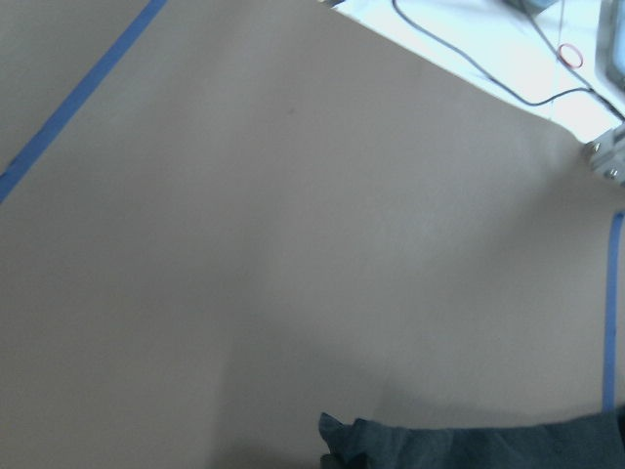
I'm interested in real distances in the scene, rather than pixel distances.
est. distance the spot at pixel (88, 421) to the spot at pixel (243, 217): 13.7 centimetres.
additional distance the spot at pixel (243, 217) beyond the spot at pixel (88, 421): 6.8 centimetres.
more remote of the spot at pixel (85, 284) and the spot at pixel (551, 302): The spot at pixel (551, 302).
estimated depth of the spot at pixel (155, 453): 21.9 centimetres.
